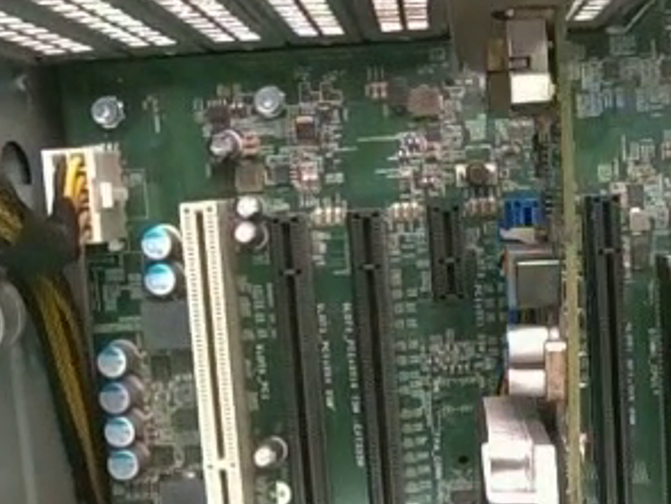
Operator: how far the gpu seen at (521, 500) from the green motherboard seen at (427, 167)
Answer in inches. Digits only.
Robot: 4.7
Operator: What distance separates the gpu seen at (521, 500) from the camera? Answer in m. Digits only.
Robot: 0.132
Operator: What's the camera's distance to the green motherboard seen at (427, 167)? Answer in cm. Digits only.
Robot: 23.6
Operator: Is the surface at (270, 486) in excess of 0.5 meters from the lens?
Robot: No
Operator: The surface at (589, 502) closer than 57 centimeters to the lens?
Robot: Yes
